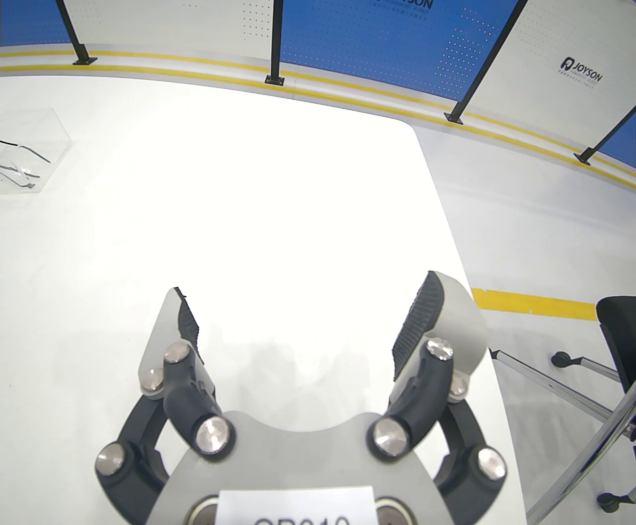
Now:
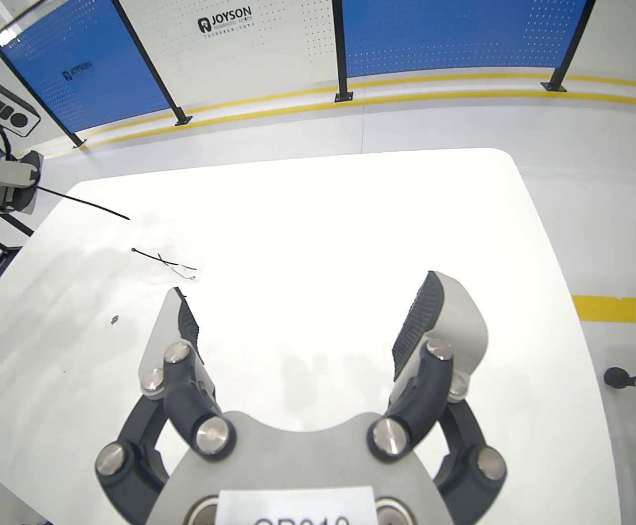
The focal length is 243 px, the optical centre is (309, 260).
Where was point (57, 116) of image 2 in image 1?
out of view
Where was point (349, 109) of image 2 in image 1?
[279, 93]
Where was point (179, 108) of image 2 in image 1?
[82, 45]
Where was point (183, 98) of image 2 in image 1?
[89, 36]
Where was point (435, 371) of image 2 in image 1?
on the gripper
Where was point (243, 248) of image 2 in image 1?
[113, 164]
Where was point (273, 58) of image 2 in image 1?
[202, 18]
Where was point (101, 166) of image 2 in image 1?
out of view
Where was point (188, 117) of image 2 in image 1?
[91, 58]
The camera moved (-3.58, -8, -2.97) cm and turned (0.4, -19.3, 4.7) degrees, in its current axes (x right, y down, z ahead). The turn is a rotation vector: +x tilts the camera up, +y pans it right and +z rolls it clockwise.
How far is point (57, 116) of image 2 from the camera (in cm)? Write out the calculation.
In image 1: out of view, so can't triangulate
Depth ≈ 186.2 cm
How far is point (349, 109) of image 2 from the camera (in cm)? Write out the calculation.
In image 1: (279, 93)
Lens distortion: too large to triangulate
Depth ≈ 161.0 cm
